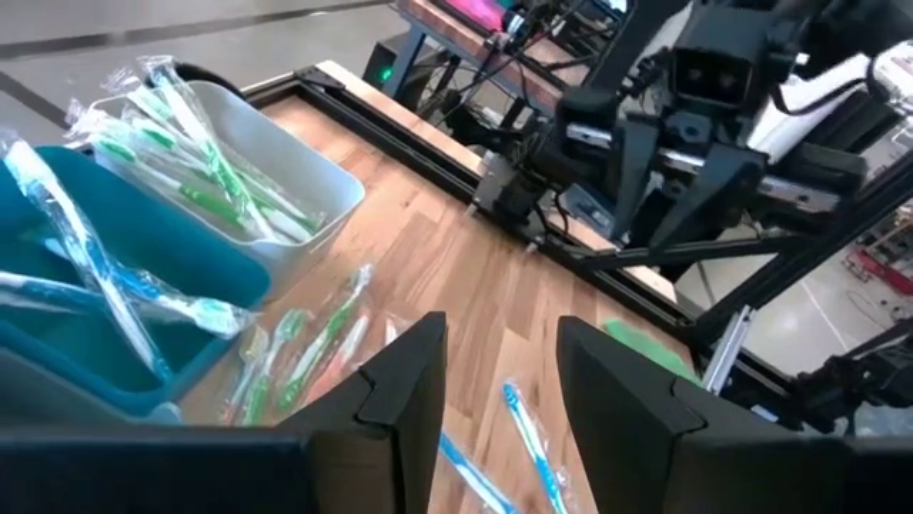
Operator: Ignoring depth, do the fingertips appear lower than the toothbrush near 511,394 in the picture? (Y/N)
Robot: N
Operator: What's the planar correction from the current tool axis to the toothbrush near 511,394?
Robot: right: 42 millimeters and down: 233 millimeters
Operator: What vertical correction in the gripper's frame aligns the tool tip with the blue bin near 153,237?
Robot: down: 47 millimeters
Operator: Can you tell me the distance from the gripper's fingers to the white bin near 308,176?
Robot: about 398 millimeters
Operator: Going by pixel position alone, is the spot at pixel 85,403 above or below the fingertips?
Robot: below
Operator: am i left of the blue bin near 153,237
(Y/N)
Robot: N
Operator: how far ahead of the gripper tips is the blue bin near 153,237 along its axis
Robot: about 237 millimeters
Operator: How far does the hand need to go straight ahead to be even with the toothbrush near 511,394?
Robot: about 298 millimeters
